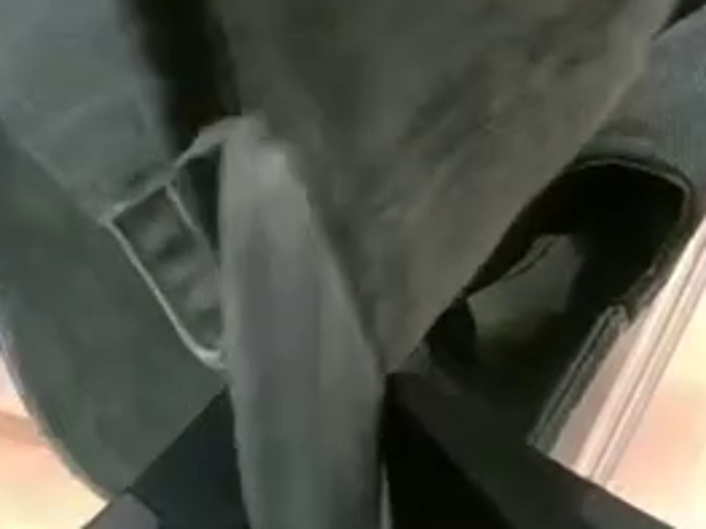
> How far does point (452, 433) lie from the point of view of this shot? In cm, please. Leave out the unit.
9.0
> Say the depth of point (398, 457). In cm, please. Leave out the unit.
10.3
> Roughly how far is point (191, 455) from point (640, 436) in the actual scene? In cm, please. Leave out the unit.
21.5
